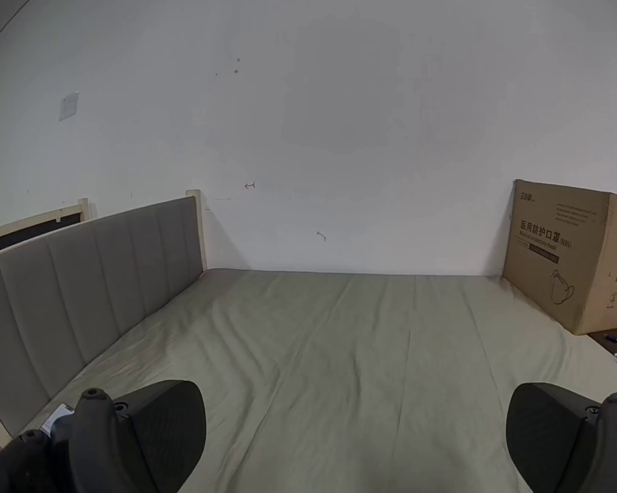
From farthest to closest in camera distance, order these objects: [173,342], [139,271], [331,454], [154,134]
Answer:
[154,134] > [139,271] > [173,342] > [331,454]

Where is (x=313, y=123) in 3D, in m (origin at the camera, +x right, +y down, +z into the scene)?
(0.007, -0.536, 1.147)

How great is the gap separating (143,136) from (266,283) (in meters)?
1.028

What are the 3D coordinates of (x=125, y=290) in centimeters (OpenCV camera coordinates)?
(-59.4, 13.5, 77.9)

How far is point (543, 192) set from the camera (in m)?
0.849

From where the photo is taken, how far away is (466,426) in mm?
401

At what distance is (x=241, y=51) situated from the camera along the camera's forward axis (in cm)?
110.0

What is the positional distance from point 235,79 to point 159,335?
3.622 ft

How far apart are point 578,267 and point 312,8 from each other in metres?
1.541

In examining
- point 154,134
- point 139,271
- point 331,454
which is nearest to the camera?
point 331,454

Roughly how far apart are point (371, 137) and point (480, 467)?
3.885ft

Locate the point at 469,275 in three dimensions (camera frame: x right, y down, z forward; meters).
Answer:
(0.777, 0.142, 1.193)

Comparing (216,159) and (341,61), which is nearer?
(341,61)

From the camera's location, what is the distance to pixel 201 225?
133.8 centimetres

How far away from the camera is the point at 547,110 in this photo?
36.22 inches

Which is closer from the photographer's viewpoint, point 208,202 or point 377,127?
point 377,127

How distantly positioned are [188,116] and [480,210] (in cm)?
148.1

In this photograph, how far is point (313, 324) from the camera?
0.832 metres

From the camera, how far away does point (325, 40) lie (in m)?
1.036

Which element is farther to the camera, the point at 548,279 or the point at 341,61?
the point at 341,61

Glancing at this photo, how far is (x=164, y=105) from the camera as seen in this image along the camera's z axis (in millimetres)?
1217

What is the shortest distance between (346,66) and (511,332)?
1231mm

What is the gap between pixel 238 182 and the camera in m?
1.263
